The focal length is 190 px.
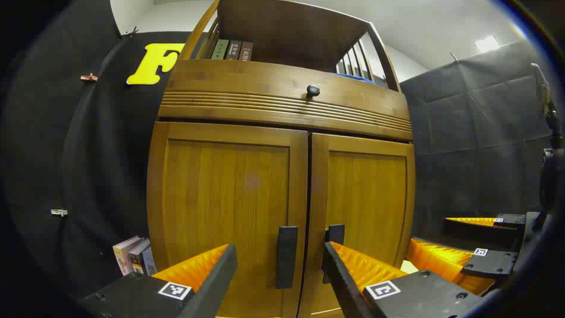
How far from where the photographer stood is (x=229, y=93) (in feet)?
1.06

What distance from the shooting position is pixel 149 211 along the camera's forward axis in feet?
0.83

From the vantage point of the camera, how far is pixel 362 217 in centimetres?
33.9

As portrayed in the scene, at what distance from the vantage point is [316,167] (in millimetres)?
331

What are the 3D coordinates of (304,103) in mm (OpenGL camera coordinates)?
(44, 123, -351)

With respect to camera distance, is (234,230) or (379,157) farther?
(379,157)

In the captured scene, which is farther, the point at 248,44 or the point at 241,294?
the point at 248,44

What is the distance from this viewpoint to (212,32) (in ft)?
1.61

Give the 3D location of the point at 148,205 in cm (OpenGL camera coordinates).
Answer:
(-22.7, -9.1, -25.4)

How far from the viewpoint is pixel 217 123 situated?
318 millimetres

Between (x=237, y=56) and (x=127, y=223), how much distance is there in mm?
891

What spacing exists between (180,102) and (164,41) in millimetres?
857

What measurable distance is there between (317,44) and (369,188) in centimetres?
73.2

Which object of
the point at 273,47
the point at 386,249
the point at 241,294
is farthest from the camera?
the point at 273,47

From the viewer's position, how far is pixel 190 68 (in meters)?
0.32

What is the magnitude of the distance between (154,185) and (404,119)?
0.58m

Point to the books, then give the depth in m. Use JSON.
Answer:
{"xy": [232, 50], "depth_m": 0.573}

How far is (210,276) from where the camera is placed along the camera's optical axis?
0.09 meters
